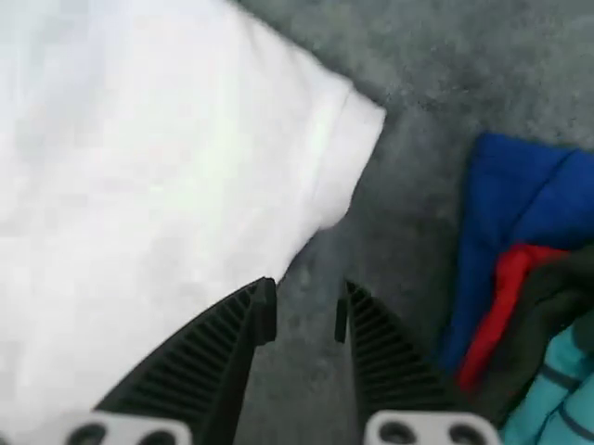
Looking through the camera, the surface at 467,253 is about 21.2 centimeters away.
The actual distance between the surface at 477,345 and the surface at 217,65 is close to 17.4 centimeters.
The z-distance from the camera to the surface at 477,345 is 19.0 centimeters.
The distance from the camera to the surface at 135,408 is 7.9 centimeters.
